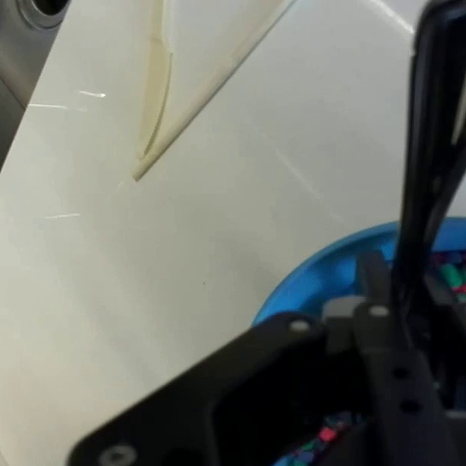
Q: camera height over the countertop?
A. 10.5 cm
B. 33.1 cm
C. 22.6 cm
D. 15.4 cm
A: C
